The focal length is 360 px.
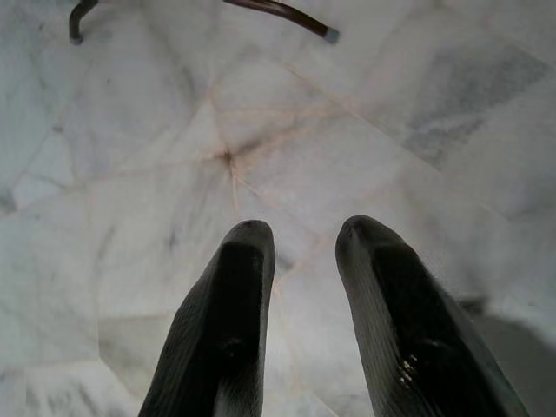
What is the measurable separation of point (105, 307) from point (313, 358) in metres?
0.500

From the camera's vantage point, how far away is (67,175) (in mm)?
880

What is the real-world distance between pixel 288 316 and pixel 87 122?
67.6 centimetres

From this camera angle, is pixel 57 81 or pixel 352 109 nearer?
pixel 352 109

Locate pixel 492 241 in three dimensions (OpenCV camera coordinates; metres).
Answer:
(0.363, 0.058, 0.608)

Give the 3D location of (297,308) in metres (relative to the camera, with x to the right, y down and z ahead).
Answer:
(0.033, 0.197, 0.695)

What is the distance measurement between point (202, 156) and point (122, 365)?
1.677 ft

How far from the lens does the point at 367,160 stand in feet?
2.227

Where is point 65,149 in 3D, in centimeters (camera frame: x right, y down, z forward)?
(-53.9, -14.6, 88.5)

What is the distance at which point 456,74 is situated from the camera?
65.1 centimetres

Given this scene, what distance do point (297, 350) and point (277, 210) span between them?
277 millimetres

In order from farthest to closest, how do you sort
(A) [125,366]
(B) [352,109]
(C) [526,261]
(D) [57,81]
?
1. (D) [57,81]
2. (A) [125,366]
3. (B) [352,109]
4. (C) [526,261]

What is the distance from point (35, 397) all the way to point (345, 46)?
1.088 m

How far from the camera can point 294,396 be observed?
68.8 cm

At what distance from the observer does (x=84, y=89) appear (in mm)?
882

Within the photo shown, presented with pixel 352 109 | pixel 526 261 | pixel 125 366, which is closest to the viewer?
pixel 526 261

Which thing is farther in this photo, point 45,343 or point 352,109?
point 45,343

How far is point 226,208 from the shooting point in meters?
0.756

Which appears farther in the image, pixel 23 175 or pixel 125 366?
pixel 23 175

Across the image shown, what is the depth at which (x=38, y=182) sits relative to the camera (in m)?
0.901

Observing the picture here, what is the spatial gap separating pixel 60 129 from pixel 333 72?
69.0 cm

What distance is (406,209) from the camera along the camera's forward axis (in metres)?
0.652

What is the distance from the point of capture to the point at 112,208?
0.841 m
